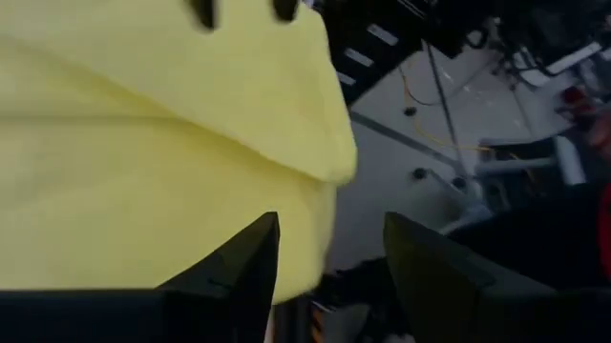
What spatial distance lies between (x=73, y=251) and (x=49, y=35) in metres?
0.109

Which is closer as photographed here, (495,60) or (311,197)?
(311,197)

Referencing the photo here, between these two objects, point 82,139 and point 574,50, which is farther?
point 574,50

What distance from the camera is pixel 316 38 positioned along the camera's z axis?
23.9cm

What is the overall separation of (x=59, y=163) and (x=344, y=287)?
3.130ft

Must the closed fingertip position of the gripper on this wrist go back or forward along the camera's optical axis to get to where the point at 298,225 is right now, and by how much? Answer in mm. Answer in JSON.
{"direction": "forward", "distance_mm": 75}

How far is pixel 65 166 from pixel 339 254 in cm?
115.9

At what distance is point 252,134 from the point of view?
0.195 metres

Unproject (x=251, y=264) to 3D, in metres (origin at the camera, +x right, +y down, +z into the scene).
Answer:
(-0.013, 0.020, 0.069)

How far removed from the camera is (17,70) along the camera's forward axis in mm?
138

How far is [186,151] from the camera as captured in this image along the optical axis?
16.6cm

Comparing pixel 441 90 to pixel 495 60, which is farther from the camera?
pixel 495 60

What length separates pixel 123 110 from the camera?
15.7cm

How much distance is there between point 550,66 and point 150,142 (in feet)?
14.776

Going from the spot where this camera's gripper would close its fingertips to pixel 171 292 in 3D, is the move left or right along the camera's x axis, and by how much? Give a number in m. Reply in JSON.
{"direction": "left", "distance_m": 0.026}

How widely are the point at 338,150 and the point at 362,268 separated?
0.837 meters

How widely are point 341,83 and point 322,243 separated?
354mm

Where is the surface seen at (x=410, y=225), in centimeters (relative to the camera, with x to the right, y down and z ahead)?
(3.1, 1.5, 9.3)

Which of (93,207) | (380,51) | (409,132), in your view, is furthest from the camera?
(409,132)

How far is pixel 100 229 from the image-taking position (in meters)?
0.130

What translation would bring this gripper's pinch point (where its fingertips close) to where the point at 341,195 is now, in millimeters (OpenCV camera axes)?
(138, 75, 1264)

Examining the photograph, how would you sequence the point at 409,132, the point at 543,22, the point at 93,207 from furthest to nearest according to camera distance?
1. the point at 543,22
2. the point at 409,132
3. the point at 93,207

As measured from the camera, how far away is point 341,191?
4.548ft

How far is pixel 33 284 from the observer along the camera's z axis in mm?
112

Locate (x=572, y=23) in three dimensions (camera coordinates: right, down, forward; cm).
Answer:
(268.8, -153.9, 311.4)

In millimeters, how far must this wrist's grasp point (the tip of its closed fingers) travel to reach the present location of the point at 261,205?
78

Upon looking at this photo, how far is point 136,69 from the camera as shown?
17.0 cm
